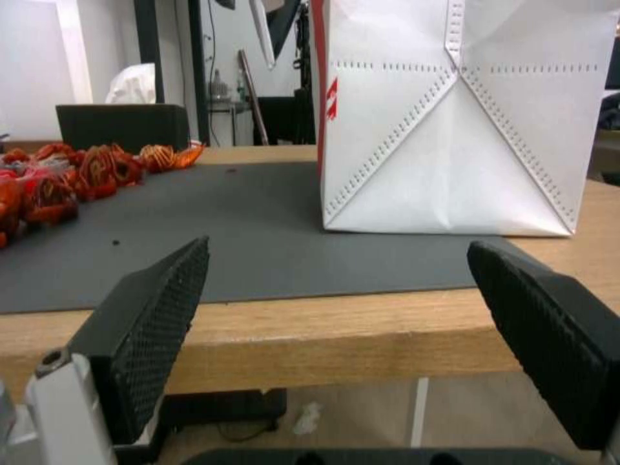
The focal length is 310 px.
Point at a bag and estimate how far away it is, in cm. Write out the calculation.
Position in the image: (453, 130)
Edge pixels: (324, 113), (597, 118)
Size in pixels = sqrt((597 - 324)**2 + (118 - 113)**2) = 273 px
Real size ~ 19.0 cm
Distance = focal length * real size / size in pixels = 310 * 19.0 / 273 = 21.6 cm
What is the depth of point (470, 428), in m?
1.122
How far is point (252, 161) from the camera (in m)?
0.561
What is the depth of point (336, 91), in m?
0.231
